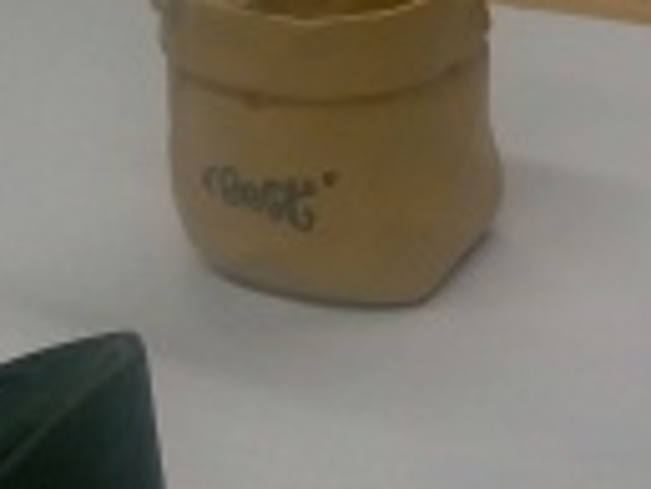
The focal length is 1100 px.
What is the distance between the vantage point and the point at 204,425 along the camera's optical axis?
0.832 feet

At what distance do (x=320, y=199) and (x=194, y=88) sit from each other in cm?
3.9

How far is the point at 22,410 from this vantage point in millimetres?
79

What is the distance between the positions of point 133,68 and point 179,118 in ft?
0.564

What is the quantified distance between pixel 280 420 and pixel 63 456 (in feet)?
0.569

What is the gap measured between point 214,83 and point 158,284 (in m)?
0.067

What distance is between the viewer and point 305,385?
26.0 cm

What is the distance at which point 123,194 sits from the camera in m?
0.358

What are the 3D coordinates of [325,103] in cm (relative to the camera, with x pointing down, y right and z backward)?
(-3.1, 0.1, -25.2)

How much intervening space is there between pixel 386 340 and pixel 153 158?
135 millimetres

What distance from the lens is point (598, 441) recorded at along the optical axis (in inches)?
8.92

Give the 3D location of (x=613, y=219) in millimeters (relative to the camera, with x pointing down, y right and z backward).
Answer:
(-8, 82, -306)

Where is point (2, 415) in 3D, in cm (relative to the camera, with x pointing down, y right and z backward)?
(1.2, -2.1, -7.9)

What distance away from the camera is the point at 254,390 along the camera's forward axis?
10.30 inches

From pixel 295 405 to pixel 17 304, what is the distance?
92 millimetres

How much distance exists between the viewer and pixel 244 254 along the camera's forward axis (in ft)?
0.942

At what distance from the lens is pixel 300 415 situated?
0.822 feet

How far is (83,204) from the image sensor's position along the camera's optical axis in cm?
35.7
